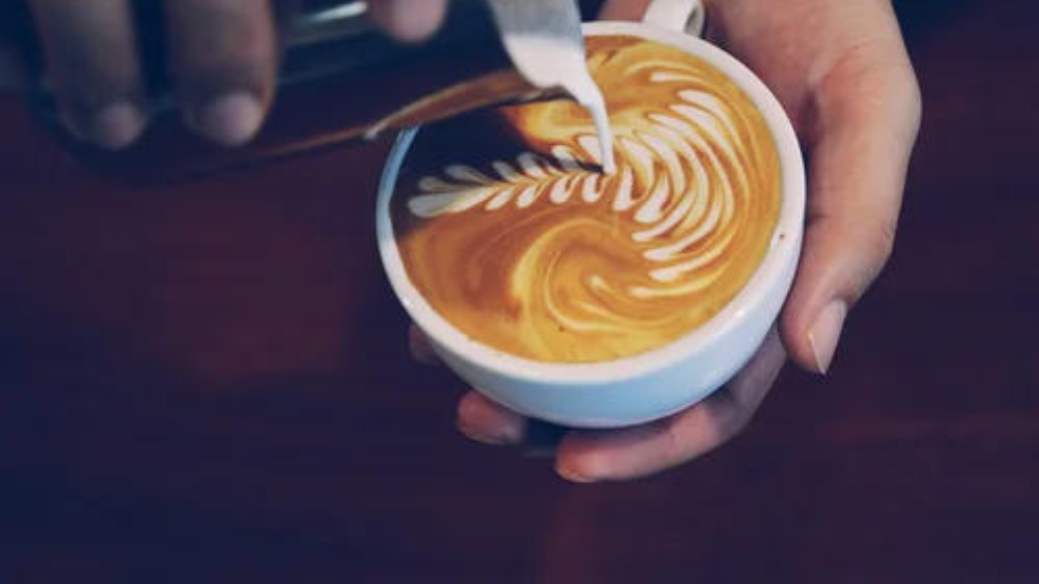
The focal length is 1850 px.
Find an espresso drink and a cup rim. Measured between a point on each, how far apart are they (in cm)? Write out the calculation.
Espresso drink: pixel (587, 223), depth ≈ 44.6 cm
Cup rim: pixel (676, 346), depth ≈ 41.5 cm
Difference in the image plane ≈ 3.4 cm
Depth difference = 44.6 − 41.5 = 3.1 cm
Distance = √(difference in the image plane² + depth difference²) = √(3.4² + 3.1²) = 4.6 cm
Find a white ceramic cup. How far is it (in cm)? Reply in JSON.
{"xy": [655, 366], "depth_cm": 41.1}
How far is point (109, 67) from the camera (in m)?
0.359
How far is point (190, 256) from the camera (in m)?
0.540
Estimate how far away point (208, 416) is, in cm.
51.0
